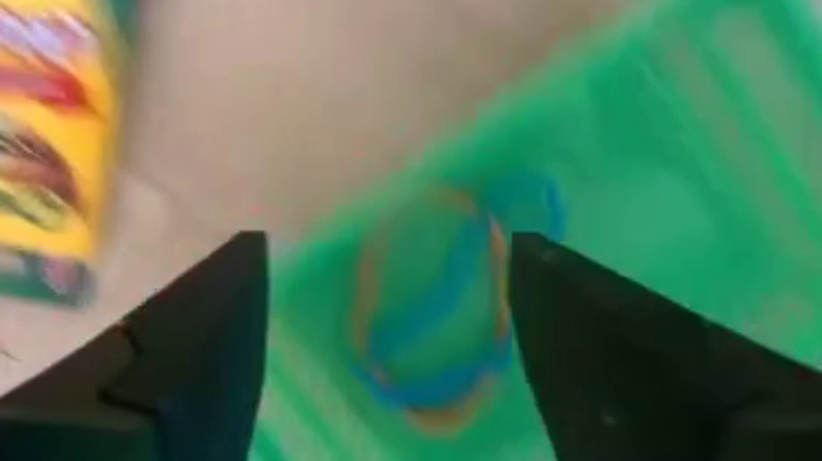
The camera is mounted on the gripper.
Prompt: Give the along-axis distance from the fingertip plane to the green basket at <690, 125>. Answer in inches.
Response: 3.7 in

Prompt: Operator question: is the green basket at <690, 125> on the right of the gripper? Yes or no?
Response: Yes

